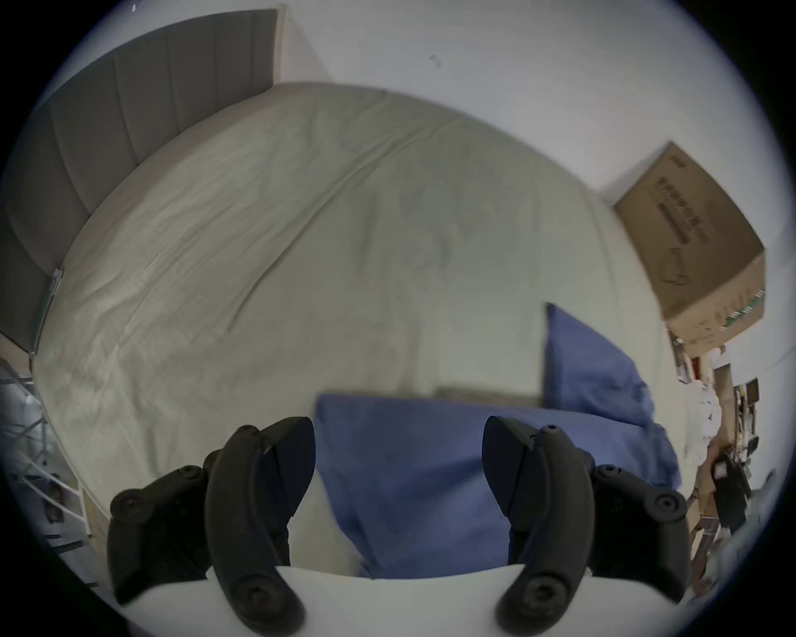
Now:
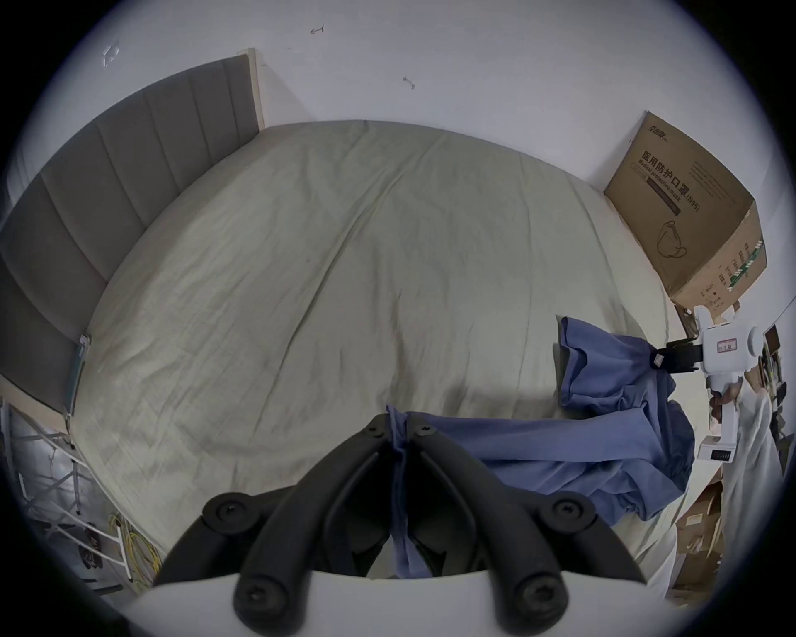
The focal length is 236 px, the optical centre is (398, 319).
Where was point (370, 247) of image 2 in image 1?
[365, 200]
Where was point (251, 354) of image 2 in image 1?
[211, 293]
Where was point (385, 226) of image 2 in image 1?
[385, 183]
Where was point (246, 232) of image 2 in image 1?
[236, 170]
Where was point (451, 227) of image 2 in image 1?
[456, 198]
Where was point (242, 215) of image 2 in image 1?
[236, 154]
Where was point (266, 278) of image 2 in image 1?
[246, 215]
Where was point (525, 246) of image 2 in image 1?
[529, 234]
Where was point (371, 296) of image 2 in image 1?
[357, 248]
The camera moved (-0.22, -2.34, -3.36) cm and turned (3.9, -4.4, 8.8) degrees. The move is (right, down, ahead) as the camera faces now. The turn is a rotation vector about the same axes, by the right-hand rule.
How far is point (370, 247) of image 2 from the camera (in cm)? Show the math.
Match in image 1: (365, 200)
Lens distortion: too large to triangulate
Depth ≈ 30.7 cm
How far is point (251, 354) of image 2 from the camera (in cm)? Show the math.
Match in image 1: (211, 293)
Lens distortion: too large to triangulate
Depth ≈ 21.8 cm
